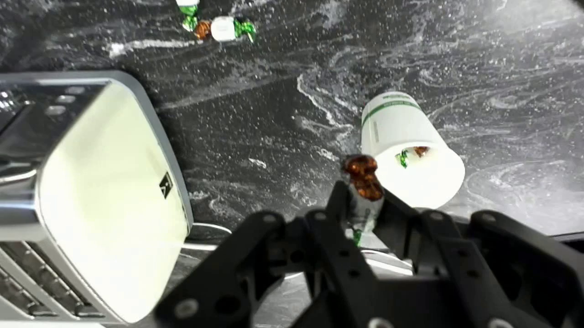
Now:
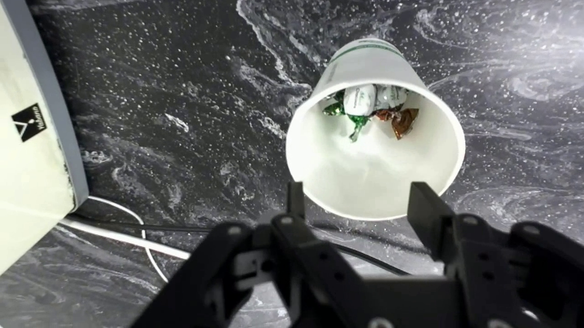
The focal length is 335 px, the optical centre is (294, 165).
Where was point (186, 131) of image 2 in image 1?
[264, 167]
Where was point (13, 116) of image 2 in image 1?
[159, 185]
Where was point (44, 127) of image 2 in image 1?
[172, 185]
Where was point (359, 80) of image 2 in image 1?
[400, 146]
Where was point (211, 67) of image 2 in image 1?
[281, 125]
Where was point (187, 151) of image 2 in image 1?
[265, 180]
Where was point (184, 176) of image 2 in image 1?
[263, 197]
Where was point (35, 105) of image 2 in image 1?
[167, 173]
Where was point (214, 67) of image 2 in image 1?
[283, 124]
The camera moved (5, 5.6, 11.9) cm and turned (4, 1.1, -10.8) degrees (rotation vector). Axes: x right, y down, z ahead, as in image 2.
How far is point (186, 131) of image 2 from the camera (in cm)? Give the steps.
In image 1: (264, 167)
Lens distortion: small
Without the rotation = (264, 167) rotated by (-4, -1.1, 10.8) degrees = (255, 184)
Parallax in x = 255 - 186 = 69 px
Pixels from centre = 255 - 294 = -39 px
Depth = (focal length * move right - pixels from centre * move ahead) / parallax = (335 * 5 - (-39) * 11.9) / 69 = (1675 - (-464.1)) / 69 = 2139.1 / 69 = 31.0 cm
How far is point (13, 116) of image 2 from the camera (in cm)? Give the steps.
In image 1: (159, 185)
Lens distortion: small
Without the rotation = (159, 185) rotated by (-4, -1.1, 10.8) degrees = (147, 182)
Parallax in x = 147 - 13 = 134 px
Pixels from centre = 147 - 294 = -147 px
Depth = (focal length * move right - pixels from centre * move ahead) / parallax = (335 * 5 - (-147) * 11.9) / 134 = (1675 - (-1749.3)) / 134 = 3424.3 / 134 = 25.6 cm
